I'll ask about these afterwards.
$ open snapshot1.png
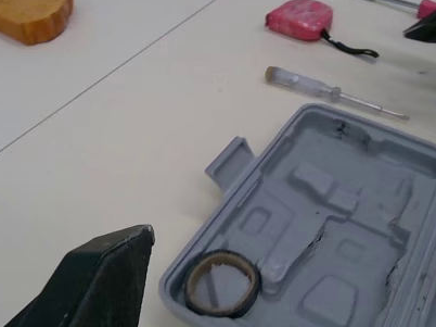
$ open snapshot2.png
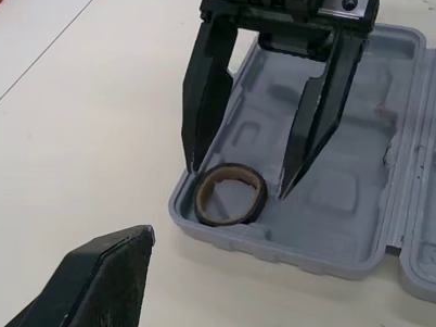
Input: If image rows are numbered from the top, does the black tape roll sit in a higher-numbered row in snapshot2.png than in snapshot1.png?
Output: no
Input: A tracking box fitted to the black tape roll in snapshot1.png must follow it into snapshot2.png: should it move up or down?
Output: up
